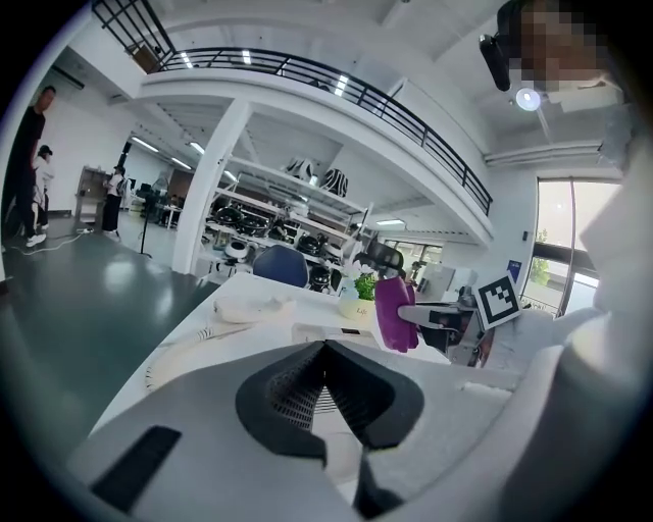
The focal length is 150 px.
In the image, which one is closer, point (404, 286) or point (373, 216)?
point (404, 286)

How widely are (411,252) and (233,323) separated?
4.82 meters

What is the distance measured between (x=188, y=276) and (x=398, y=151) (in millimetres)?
3240

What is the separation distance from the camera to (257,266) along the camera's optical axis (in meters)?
1.08

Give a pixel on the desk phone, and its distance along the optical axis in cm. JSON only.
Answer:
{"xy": [356, 332], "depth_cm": 27.2}

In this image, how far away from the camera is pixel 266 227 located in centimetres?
184.6

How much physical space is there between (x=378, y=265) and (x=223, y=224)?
1760 mm

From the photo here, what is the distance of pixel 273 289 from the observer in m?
0.53

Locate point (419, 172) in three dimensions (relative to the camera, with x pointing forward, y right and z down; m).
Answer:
(1.820, 1.367, -1.287)

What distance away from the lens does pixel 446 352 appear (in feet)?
0.65

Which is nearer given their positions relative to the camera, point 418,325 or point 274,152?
point 418,325

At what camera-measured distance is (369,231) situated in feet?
15.96

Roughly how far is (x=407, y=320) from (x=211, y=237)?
17.839ft

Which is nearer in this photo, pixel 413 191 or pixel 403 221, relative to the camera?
pixel 413 191

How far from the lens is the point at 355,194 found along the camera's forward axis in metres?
3.70

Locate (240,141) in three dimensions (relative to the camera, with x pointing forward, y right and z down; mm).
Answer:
(2398, -1691, -2446)

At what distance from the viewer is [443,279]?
313.4 cm

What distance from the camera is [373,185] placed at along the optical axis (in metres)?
2.92
